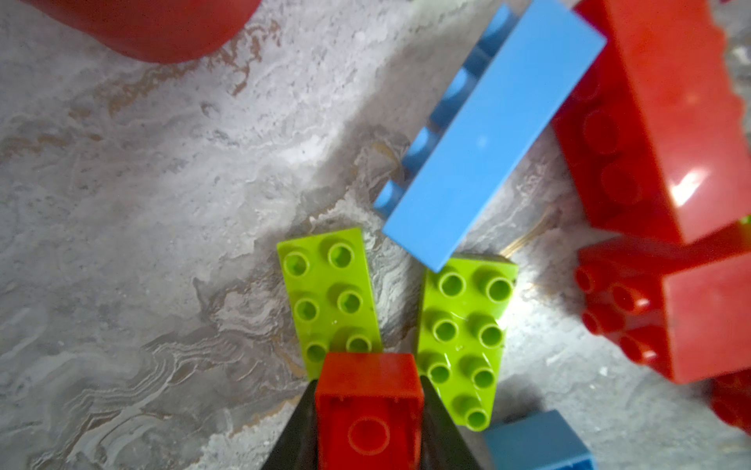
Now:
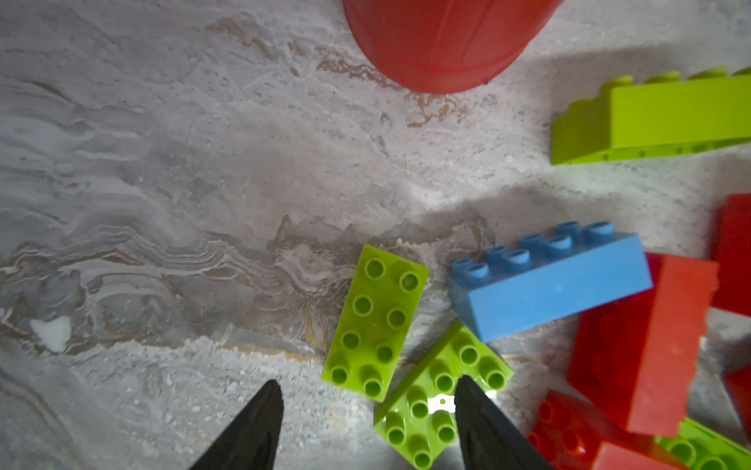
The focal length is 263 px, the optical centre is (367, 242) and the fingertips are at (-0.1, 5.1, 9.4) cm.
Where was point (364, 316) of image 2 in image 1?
[314, 320]
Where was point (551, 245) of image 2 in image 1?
[447, 97]
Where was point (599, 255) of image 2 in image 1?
[507, 59]
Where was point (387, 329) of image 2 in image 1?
[346, 318]
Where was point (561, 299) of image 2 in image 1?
[495, 149]
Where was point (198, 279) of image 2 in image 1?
[170, 391]
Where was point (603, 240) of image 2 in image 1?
[500, 39]
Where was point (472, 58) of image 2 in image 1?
out of view
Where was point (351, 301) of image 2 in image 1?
[294, 314]
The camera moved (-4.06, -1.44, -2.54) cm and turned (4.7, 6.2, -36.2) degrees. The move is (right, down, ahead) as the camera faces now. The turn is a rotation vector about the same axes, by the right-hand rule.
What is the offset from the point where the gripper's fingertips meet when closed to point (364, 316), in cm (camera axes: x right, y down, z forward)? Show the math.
In image 1: (314, 320)
Lens distortion: small
Without the rotation = (314, 320) rotated by (-4.7, -6.2, 36.2) degrees = (239, 287)
Parallax in x = 239 - 364 = -125 px
Pixels from centre = 239 - 367 = -128 px
Depth = (focal length · move right - pixels from centre · move ahead) / parallax = (263 · (-4.06) - (-128) · (-2.54)) / (-125) = (-1067.78 - 325.12) / (-125) = -1392.9 / (-125) = 11.1 cm
Right of the camera ≈ -0.1 cm
Down from the camera ≈ 2.9 cm
From the fingertips = (right, down, depth) - fingertips = (-0.1, 2.9, 11.1) - (-0.1, 5.1, 9.4) = (0.0, -2.2, 1.7) cm
Is that point where the fingertips would close? no
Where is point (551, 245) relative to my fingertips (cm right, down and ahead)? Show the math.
In image 1: (447, 97)
Lens distortion: small
Without the rotation = (447, 97) rotated by (-4.7, -6.2, 36.2) degrees = (475, 188)
Parallax in x = 475 - 551 = -76 px
Pixels from centre = 475 - 367 = 108 px
Depth = (focal length · move right - pixels from centre · move ahead) / parallax = (263 · (-4.06) - 108 · (-2.54)) / (-76) = (-1067.78 - (-274.32)) / (-76) = -793.46 / (-76) = 10.4 cm
Right of the camera = (x - centre x) · depth / focal length = (551 - 367) · 10.4 / 263 = 7.3 cm
Down from the camera = (y - centre y) · depth / focal length = (245 - 242) · 10.4 / 263 = 0.1 cm
From the fingertips = (right, down, depth) - fingertips = (7.3, 0.1, 10.4) - (-0.1, 5.1, 9.4) = (7.4, -5.0, 1.0) cm
Is that point where the fingertips would close? no
